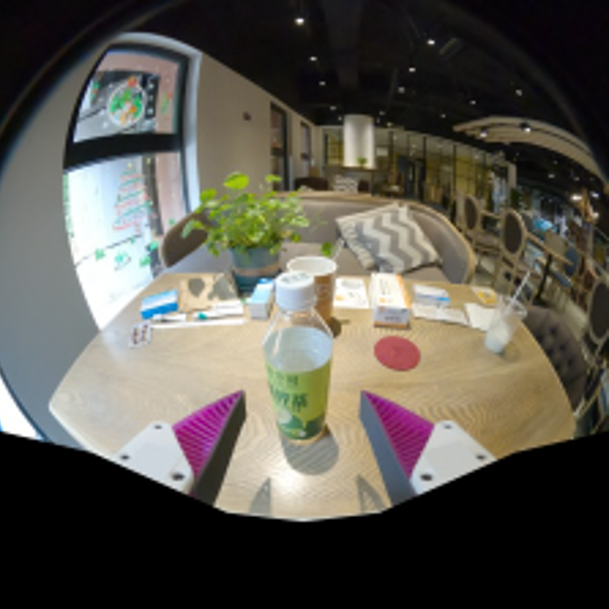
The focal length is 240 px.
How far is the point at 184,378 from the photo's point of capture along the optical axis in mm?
354

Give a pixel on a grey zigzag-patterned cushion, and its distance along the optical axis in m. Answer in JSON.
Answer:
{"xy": [397, 236], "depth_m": 1.215}

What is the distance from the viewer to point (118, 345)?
1.334 feet

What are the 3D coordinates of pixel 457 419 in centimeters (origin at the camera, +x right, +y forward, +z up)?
(23.2, 27.3, -17.4)

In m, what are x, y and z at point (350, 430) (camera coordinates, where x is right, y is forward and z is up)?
(0.062, 0.283, -0.168)

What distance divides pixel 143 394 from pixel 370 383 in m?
0.377

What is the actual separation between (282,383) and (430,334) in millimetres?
377

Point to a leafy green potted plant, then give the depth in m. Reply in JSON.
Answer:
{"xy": [244, 219], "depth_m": 0.508}

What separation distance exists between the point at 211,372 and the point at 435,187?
21.022 ft

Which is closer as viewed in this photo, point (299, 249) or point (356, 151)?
point (299, 249)

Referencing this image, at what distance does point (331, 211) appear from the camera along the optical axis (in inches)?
56.08

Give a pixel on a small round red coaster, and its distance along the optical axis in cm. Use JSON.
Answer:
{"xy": [400, 353], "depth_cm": 40.6}

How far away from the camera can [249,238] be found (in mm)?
497

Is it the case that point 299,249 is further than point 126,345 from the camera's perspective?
Yes

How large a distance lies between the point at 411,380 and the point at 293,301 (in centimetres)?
28.7

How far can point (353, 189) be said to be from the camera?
3.580 meters

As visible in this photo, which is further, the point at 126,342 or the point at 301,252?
the point at 301,252

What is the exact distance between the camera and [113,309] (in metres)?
1.043

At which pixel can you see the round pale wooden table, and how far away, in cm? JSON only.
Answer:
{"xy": [162, 383], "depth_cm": 33.8}

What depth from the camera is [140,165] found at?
1.040m

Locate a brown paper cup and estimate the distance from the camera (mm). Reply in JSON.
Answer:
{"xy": [323, 293], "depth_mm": 411}

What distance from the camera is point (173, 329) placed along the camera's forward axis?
465 mm
